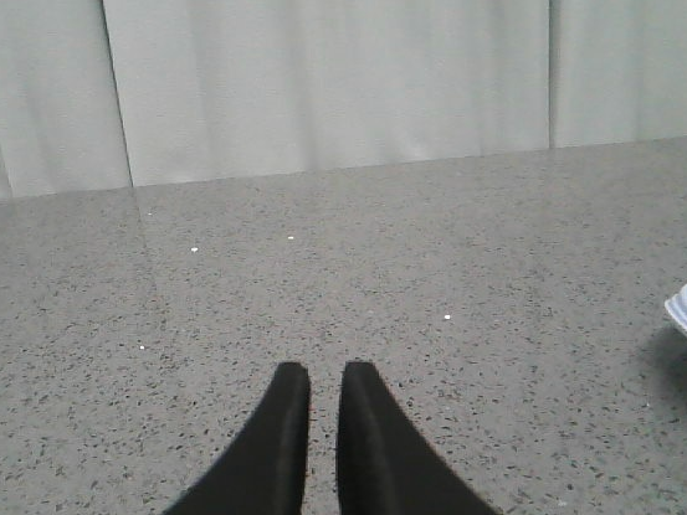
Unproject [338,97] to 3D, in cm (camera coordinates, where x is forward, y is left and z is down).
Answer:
(61.1, 0.5, -16.2)

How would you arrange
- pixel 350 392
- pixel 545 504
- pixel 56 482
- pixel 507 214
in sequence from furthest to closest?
pixel 507 214 → pixel 56 482 → pixel 545 504 → pixel 350 392

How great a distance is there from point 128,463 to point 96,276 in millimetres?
203

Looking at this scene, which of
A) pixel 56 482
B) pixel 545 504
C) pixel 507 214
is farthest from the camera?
pixel 507 214

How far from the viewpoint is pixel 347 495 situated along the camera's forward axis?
99 millimetres

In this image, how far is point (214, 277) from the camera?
0.40 meters

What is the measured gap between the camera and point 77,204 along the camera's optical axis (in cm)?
57.1

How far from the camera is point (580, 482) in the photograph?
22.4cm

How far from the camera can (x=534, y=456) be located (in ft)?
0.78

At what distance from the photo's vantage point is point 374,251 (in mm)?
426

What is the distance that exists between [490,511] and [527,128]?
2.012ft

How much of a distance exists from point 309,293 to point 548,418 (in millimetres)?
162

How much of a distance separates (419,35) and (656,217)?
0.905ft

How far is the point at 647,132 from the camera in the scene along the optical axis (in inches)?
25.94

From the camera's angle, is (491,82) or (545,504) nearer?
(545,504)

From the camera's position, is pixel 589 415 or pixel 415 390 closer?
pixel 589 415

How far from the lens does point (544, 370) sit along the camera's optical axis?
0.29m

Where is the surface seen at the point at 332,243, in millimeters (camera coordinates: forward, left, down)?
(443, 8, -10)

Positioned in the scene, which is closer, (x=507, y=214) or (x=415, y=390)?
(x=415, y=390)

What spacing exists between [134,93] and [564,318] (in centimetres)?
43.1

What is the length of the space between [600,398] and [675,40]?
51.3 centimetres

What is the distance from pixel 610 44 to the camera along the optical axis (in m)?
0.61

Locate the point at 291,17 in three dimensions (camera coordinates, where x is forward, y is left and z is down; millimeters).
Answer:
(572, 49, -227)
